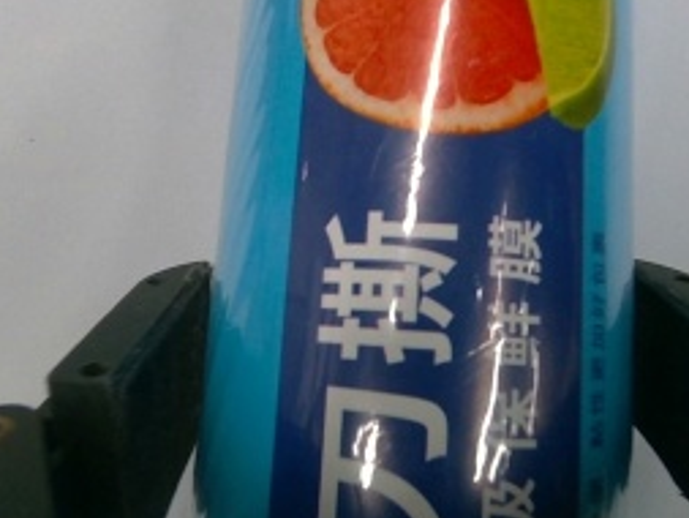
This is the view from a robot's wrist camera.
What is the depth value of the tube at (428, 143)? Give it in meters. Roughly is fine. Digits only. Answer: 0.06
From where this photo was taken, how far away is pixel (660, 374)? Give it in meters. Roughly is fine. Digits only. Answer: 0.08
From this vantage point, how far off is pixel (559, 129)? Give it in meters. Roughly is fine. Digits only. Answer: 0.07
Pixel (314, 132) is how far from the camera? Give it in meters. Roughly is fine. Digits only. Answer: 0.07
